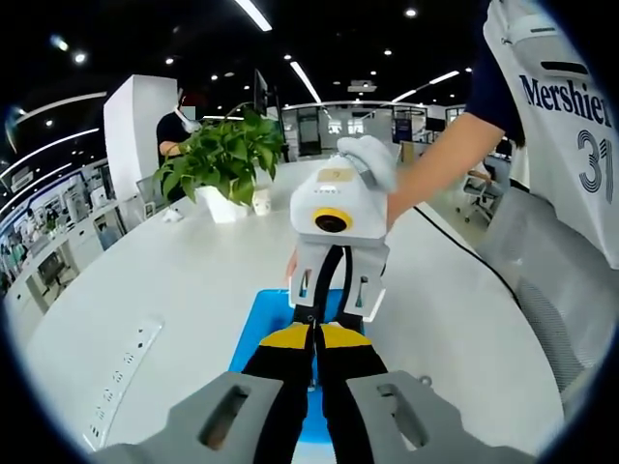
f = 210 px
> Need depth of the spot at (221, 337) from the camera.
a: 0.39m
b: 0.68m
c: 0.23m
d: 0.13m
c: 0.23m
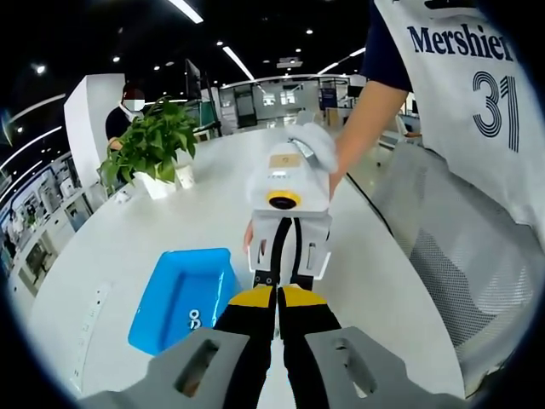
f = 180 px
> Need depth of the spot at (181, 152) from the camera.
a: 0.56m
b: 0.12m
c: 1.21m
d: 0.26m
a: 0.56m
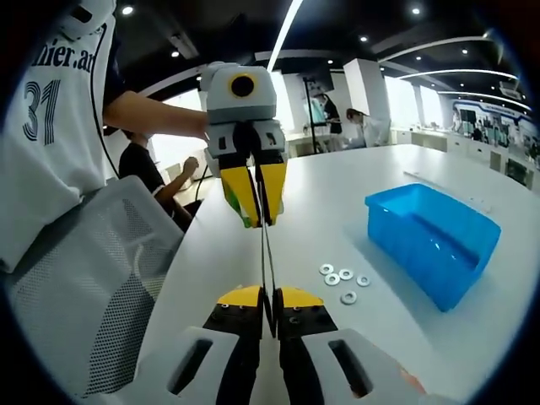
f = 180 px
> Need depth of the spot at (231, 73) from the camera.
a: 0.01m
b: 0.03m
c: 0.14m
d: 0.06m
c: 0.14m
